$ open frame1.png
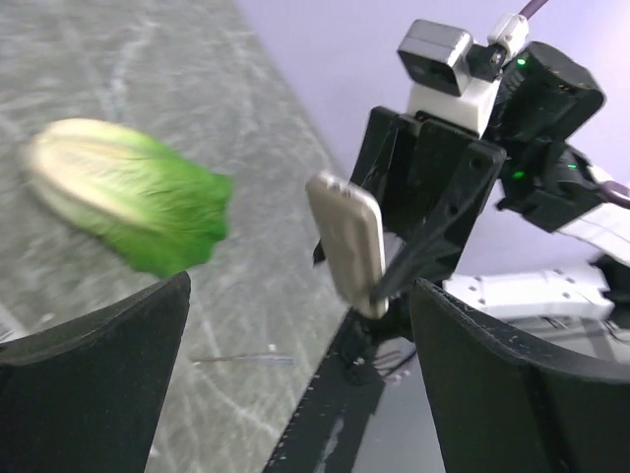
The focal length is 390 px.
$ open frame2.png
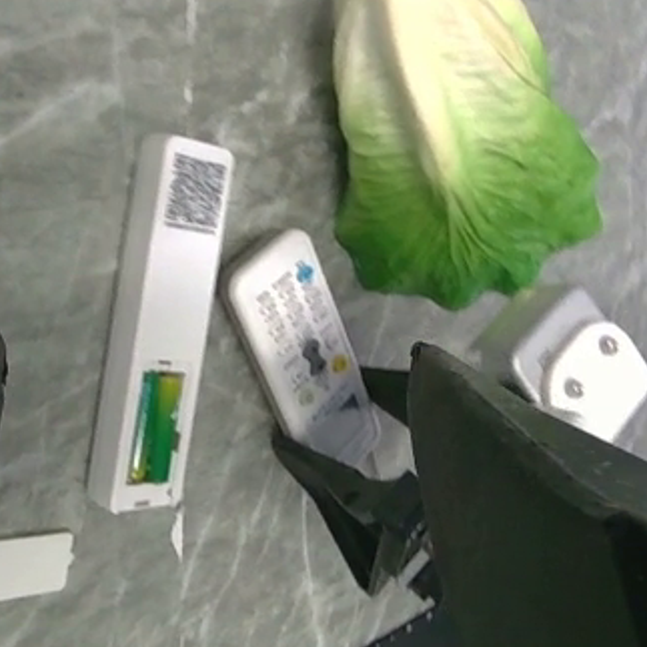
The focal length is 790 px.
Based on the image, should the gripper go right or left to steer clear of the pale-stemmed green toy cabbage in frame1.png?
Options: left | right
right

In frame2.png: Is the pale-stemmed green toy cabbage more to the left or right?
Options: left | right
right

